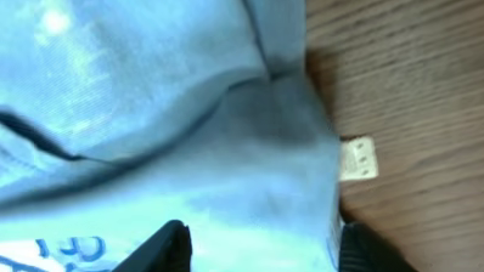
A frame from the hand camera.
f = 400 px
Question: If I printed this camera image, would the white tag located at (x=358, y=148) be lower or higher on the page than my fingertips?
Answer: higher

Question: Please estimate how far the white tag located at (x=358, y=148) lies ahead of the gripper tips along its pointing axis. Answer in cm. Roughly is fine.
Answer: 7 centimeters

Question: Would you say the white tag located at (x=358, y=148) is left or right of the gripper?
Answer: right

